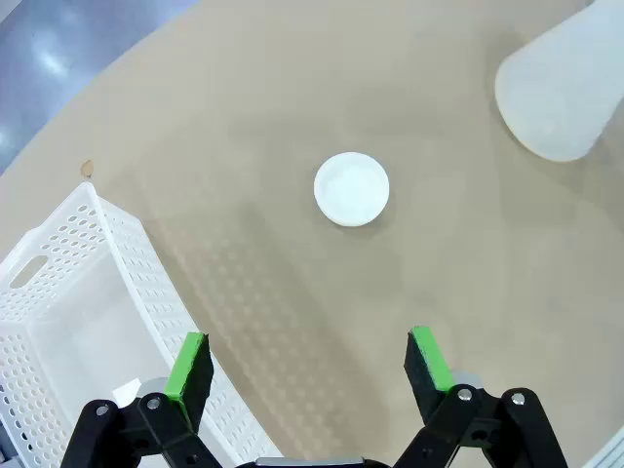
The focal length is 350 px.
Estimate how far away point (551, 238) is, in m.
0.237
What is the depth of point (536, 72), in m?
0.194
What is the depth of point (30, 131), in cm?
114.1
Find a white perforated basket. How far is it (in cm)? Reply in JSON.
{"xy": [58, 293], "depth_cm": 26.7}
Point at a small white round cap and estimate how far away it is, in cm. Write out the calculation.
Pixel: (351, 190)
Endpoints: (314, 189), (389, 189)
Size in the image = 389 − 314 = 75 px
Actual size ≈ 5.4 cm
Distance = focal length × actual size ÷ size in the image = 350 × 5.4 ÷ 75 = 25.2 cm
